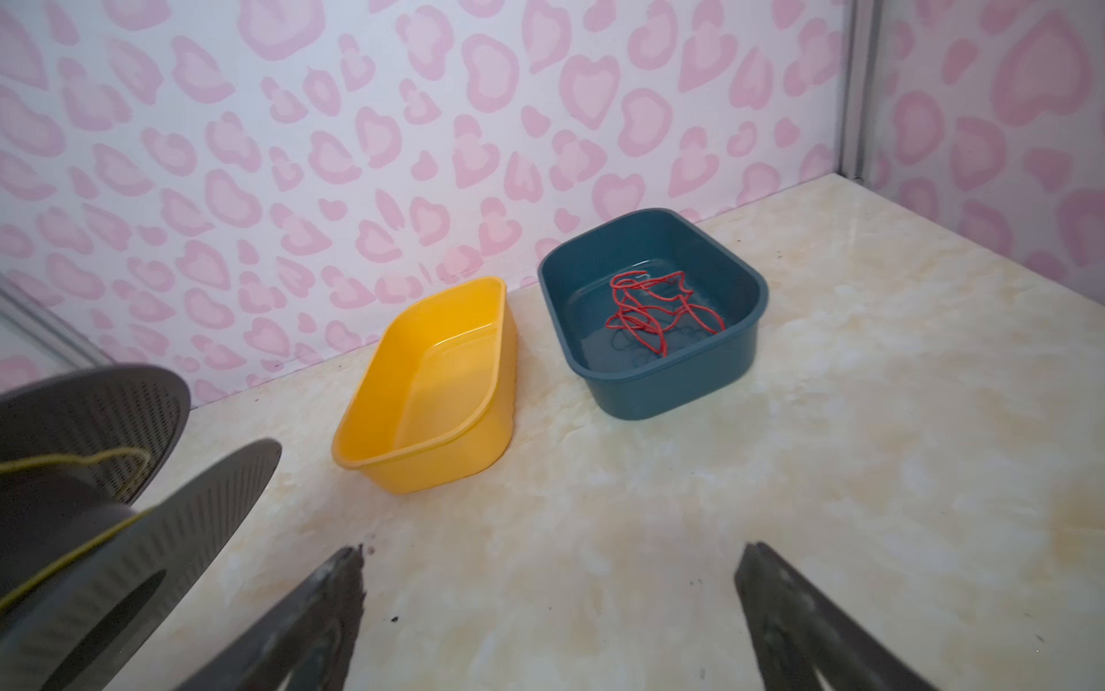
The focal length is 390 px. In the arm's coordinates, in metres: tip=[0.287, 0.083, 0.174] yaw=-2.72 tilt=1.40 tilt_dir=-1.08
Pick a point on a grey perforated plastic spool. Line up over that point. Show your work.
Grey perforated plastic spool: at (155, 565)
Going straight down, the gripper lands: below the picture
Gap right in the picture ≈ -0.150 m
Gap up in the picture ≈ 0.024 m
Picture right, in the arm's axes = (cos(yaw), sin(yaw)) = (cos(-2.72), sin(-2.72)) = (-0.912, -0.409)
Picture up, in the arm's axes = (-sin(yaw), cos(yaw)) = (0.409, -0.912)
Move = gap right × picture right + gap up × picture up = -0.150 × (-0.912, -0.409) + 0.024 × (0.409, -0.912) = (0.147, 0.039) m
Target = tip + move = (0.287, 0.083) + (0.147, 0.039) = (0.434, 0.122) m
Distance to move = √(0.147² + 0.039²) = 0.152 m
Lined up before the move (within 0.02 m)? 0.152 ≥ 0.02, so no
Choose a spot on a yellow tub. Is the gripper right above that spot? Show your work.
Yellow tub: at (427, 423)
Going straight down, the gripper lands: below the picture
Gap right in the picture ≈ -0.199 m
Gap up in the picture ≈ 0.243 m
Picture right, in the arm's axes = (cos(yaw), sin(yaw)) = (cos(-2.72), sin(-2.72)) = (-0.912, -0.409)
Picture up, in the arm's axes = (-sin(yaw), cos(yaw)) = (0.409, -0.912)
Move = gap right × picture right + gap up × picture up = -0.199 × (-0.912, -0.409) + 0.243 × (0.409, -0.912) = (0.281, -0.140) m
Target = tip + move = (0.287, 0.083) + (0.281, -0.140) = (0.568, -0.057) m
Distance to move = √(0.281² + (-0.140)²) = 0.314 m
Lined up (within 0.02 m)? 0.314 ≥ 0.02, so no
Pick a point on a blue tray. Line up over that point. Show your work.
Blue tray: at (639, 384)
Going straight down, the gripper lands: below the picture
Gap right in the picture ≈ 0.029 m
Gap up in the picture ≈ 0.167 m
Picture right, in the arm's axes = (cos(yaw), sin(yaw)) = (cos(-2.72), sin(-2.72)) = (-0.912, -0.409)
Picture up, in the arm's axes = (-sin(yaw), cos(yaw)) = (0.409, -0.912)
Move = gap right × picture right + gap up × picture up = 0.029 × (-0.912, -0.409) + 0.167 × (0.409, -0.912) = (0.042, -0.164) m
Target = tip + move = (0.287, 0.083) + (0.042, -0.164) = (0.329, -0.081) m
Distance to move = √(0.042² + (-0.164)²) = 0.169 m
Lined up before the move (within 0.02 m)? 0.169 ≥ 0.02, so no
